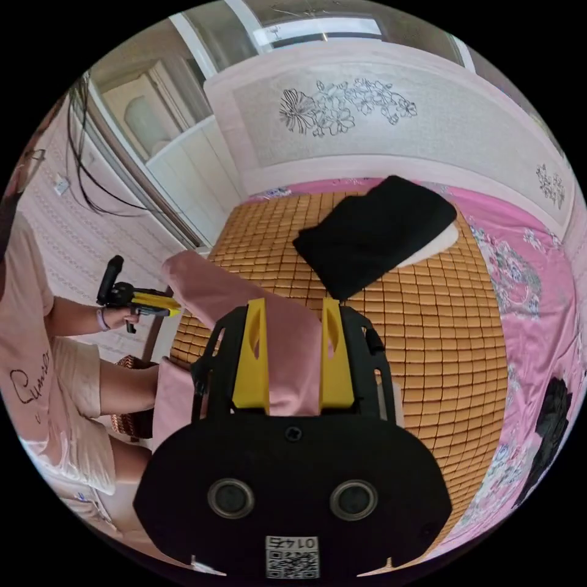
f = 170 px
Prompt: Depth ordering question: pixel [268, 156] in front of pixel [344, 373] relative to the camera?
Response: no

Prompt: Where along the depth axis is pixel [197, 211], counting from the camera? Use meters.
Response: Pixel [197, 211] sits about 1.168 m away.

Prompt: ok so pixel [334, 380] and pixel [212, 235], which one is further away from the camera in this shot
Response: The farther one is pixel [212, 235].

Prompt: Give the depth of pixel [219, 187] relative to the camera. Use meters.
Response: 0.944 m or so.

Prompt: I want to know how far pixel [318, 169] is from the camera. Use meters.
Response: Pixel [318, 169] sits about 0.591 m away.

